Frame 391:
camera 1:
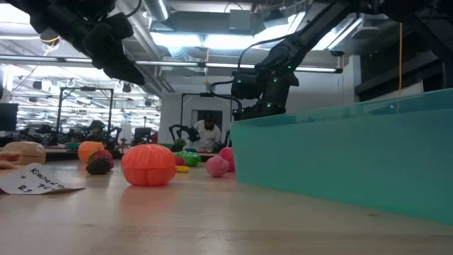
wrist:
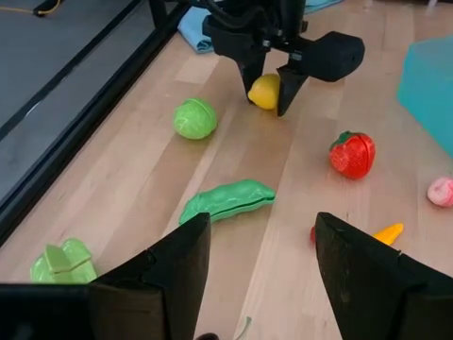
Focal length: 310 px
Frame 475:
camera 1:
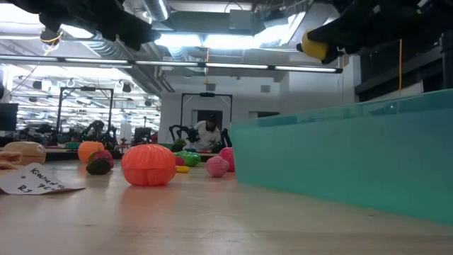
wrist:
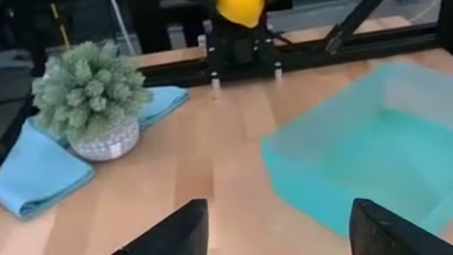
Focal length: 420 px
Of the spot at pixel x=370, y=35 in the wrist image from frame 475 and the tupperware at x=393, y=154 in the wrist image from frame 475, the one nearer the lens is the tupperware at x=393, y=154 in the wrist image from frame 475.
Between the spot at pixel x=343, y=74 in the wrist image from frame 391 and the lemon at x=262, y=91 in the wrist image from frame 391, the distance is 10.7 centimetres.
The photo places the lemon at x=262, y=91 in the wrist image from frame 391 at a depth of 36.9 centimetres.
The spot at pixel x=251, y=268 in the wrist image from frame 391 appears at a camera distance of 27.4 centimetres.
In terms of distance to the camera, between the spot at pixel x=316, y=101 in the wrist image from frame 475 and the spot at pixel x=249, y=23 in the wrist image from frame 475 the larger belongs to the spot at pixel x=316, y=101 in the wrist image from frame 475.
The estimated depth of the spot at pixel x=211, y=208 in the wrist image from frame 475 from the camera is 46.5 centimetres.
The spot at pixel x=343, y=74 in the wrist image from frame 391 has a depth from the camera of 28.6 centimetres.
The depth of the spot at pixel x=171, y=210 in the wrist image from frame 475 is 47.2 centimetres.
